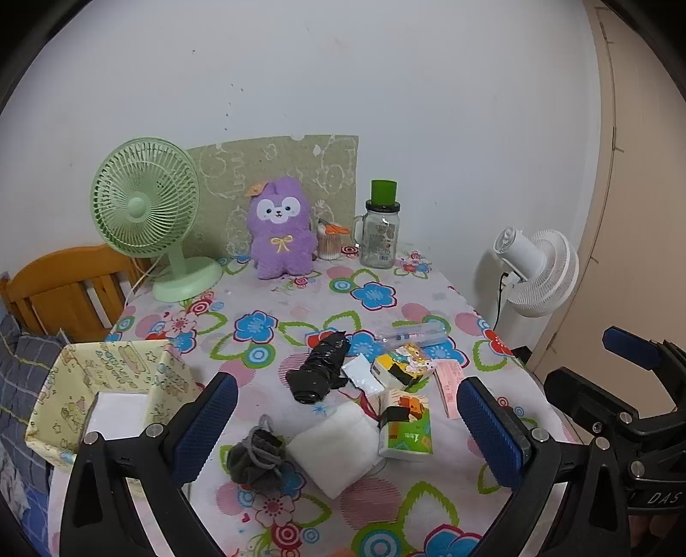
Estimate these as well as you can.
Of the surface at x=423, y=281 and the surface at x=532, y=312, the one in front from the camera's view is the surface at x=423, y=281.
From the camera's viewpoint, the closer of the surface at x=407, y=393 and the surface at x=374, y=285 is the surface at x=407, y=393.
The Euclidean distance from the surface at x=423, y=281 to the surface at x=374, y=285 measures 110 mm.
The surface at x=242, y=384 lies at roughly 308 mm from the camera.
The surface at x=440, y=402 is at a depth of 292 mm.
As far as I can tell, the surface at x=263, y=428 is 253 mm from the camera.
